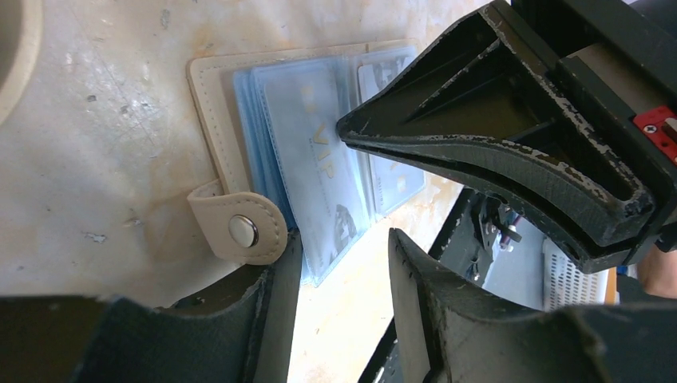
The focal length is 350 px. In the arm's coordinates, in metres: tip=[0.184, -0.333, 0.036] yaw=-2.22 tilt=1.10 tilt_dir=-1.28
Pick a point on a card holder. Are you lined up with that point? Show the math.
Card holder: pixel (209, 88)
Where the gripper would land if lowered vertically: (315, 231)
Gap right in the picture ~ -0.049 m
Gap up in the picture ~ 0.057 m
Picture right, in the arm's axes = (cos(yaw), sin(yaw)) = (cos(-2.22), sin(-2.22)) = (-0.605, -0.797)
Picture up, in the arm's axes = (-sin(yaw), cos(yaw)) = (0.797, -0.605)
Move = gap right * picture right + gap up * picture up = -0.049 * (-0.605, -0.797) + 0.057 * (0.797, -0.605) = (0.075, 0.005) m
New position = tip + move = (0.184, -0.333) + (0.075, 0.005) = (0.259, -0.328) m
Distance to move = sqrt(0.075**2 + 0.005**2) = 0.075 m
Lined up (within 0.02 m)? 0.075 >= 0.02, so no
